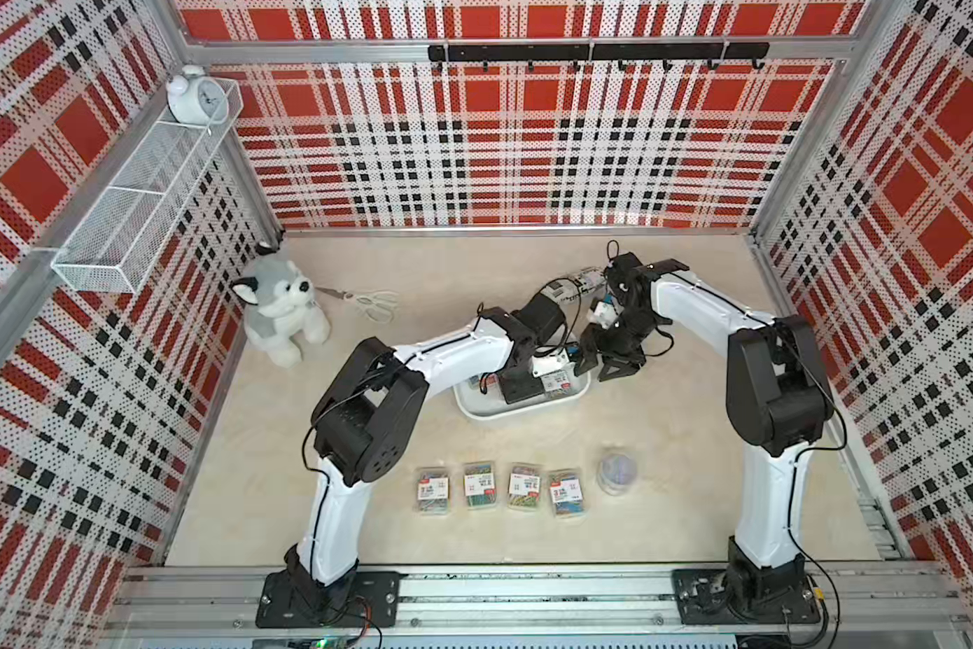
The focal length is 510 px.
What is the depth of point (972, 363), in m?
0.725
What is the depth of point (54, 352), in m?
0.658
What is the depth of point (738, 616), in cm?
72.2
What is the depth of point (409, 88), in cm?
99.5
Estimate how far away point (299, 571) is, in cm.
64.0
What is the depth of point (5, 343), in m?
0.557
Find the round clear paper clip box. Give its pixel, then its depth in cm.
(617, 468), 84.6 cm
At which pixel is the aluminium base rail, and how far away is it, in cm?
(551, 596), 76.1 cm
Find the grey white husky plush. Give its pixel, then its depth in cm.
(284, 317), 93.6 cm
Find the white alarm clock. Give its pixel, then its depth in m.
(193, 97), 0.810 m
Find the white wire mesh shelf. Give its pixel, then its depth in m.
(115, 245), 0.698 m
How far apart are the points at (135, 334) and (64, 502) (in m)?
0.244
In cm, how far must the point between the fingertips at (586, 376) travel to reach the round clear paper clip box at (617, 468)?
16.7
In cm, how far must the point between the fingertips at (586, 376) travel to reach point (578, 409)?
6.5
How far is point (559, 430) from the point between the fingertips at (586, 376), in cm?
10.9
